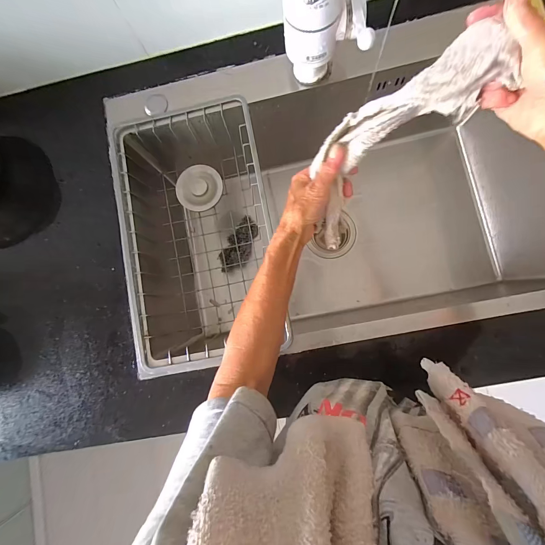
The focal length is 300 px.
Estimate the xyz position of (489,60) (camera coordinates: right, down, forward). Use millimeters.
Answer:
(184, -180, 251)

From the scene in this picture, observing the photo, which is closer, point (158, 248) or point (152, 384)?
point (152, 384)

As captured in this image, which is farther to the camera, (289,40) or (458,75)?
(289,40)

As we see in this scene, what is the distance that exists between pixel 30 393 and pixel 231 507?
1.440 ft

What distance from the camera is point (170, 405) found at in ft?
1.39

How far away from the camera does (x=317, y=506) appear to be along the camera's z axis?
17.0 cm

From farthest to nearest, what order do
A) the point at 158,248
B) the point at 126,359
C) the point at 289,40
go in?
the point at 158,248
the point at 126,359
the point at 289,40

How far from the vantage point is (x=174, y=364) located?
0.43 m

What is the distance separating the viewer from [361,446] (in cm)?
22.8

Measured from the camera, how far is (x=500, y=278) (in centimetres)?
57.3

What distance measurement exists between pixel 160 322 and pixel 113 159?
0.914 feet

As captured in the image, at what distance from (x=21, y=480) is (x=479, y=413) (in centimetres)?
163.4

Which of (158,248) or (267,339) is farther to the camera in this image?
(158,248)

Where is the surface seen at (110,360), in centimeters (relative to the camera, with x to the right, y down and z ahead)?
(-24.1, 13.0, 44.1)

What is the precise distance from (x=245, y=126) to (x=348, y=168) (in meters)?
0.19

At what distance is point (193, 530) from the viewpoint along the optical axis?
170 mm

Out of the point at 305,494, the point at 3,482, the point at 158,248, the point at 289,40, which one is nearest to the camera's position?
the point at 305,494

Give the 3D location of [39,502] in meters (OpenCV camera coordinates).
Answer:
(-0.959, 0.946, 1.222)

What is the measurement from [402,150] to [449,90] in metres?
0.63

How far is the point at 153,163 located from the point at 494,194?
25.11 inches

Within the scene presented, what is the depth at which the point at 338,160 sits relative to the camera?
1.126 ft

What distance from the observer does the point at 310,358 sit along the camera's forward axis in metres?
0.56

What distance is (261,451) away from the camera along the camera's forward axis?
25.0 centimetres
